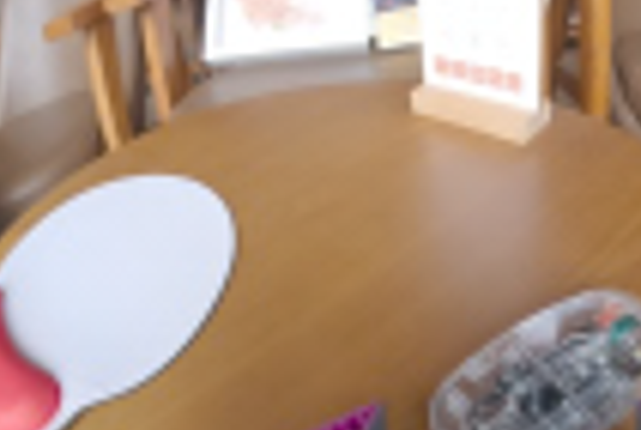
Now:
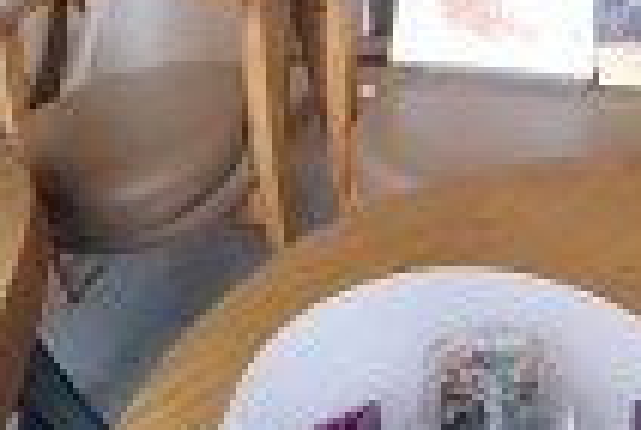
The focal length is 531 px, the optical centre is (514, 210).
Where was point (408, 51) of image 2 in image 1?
[219, 51]
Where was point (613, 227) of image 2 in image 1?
[239, 139]
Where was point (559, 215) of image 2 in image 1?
[208, 138]
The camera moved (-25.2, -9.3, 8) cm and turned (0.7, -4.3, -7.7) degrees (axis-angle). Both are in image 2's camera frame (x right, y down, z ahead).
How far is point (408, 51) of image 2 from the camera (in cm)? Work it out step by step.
In image 1: (219, 51)
Lens distortion: too large to triangulate
Depth: about 74.3 cm
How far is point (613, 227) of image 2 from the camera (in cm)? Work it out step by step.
In image 1: (239, 139)
Lens distortion: too large to triangulate
Depth: about 33.5 cm
